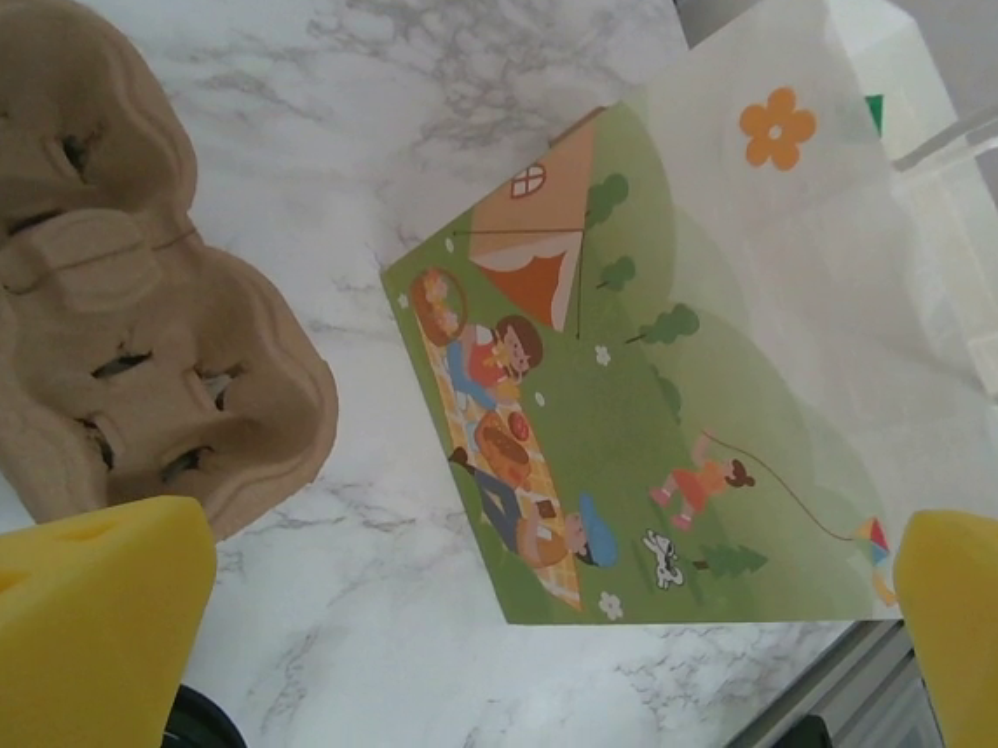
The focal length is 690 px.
To get to the bag at pixel (700, 311), must the brown pulp cup carrier move right or left in the picture?
=> right
After a forward step of 60 millimeters, would the gripper's fingertips sit short of the bag at pixel (700, 311)?
=> Yep
